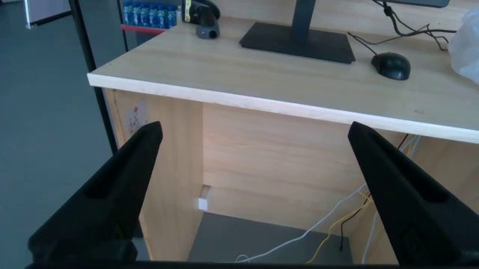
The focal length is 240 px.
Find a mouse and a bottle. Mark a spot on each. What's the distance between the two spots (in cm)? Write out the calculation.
Mouse: pixel (391, 63), depth ~ 41.5 cm
Bottle: pixel (162, 14), depth ~ 132.3 cm
Offset across the image ~ 88.6 cm
Depth offset = 132.3 - 41.5 = 90.8 cm
Distance = sqrt(offset across the image**2 + depth offset**2) = sqrt(88.6**2 + 90.8**2) = 126.9 cm
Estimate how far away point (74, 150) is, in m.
1.517
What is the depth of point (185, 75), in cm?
34.3
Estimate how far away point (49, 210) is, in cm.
123.1
